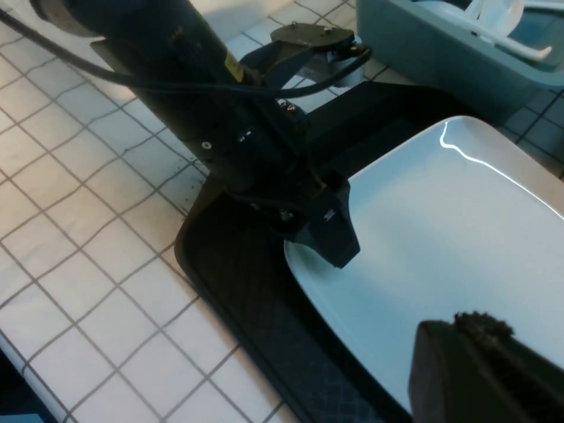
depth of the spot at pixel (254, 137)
The camera is separated from the spot at pixel (254, 137) by 12.4 inches.

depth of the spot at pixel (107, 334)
The camera is separated from the spot at pixel (107, 334) by 14.6 inches.

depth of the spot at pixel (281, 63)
The camera is separated from the spot at pixel (281, 63) by 12.8 inches.

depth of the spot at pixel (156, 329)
The camera is separated from the spot at pixel (156, 329) by 14.8 inches.

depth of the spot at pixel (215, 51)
The camera is separated from the spot at pixel (215, 51) by 11.0 inches.

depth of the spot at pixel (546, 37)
The camera is separated from the spot at pixel (546, 37) by 22.9 inches.

